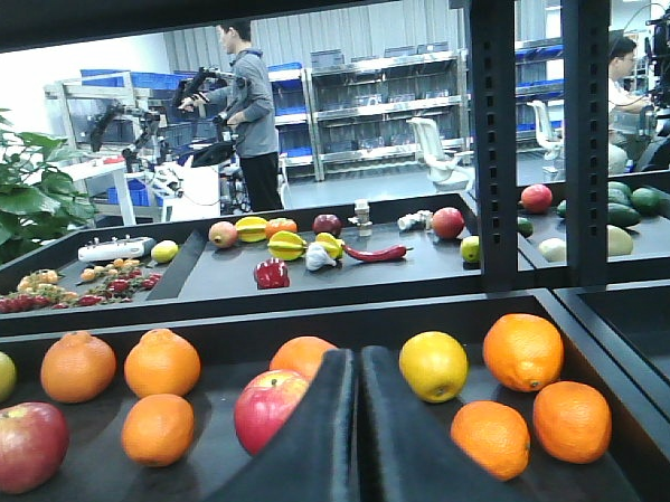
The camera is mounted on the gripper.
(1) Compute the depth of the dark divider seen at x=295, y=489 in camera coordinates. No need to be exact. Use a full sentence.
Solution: The dark divider seen at x=295, y=489 is at a depth of 7 cm.
